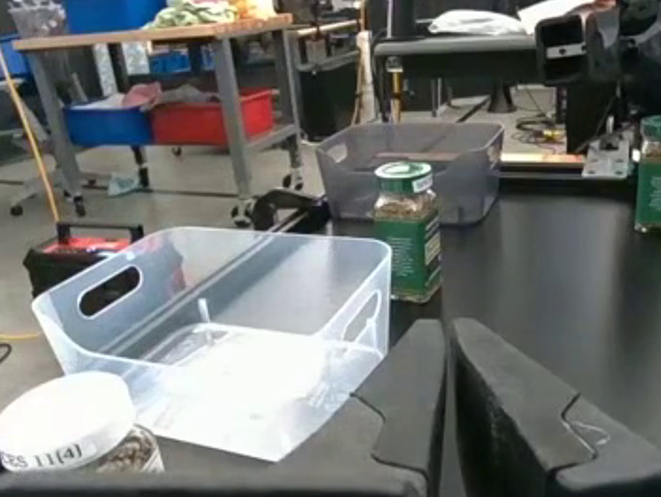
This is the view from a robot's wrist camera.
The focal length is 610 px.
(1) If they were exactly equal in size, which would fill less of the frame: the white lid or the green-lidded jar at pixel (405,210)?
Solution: the green-lidded jar
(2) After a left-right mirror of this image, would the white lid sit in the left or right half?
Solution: right
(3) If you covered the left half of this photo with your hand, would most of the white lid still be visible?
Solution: no
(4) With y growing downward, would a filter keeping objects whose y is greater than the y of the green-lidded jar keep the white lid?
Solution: yes
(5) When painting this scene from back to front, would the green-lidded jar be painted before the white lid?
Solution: yes
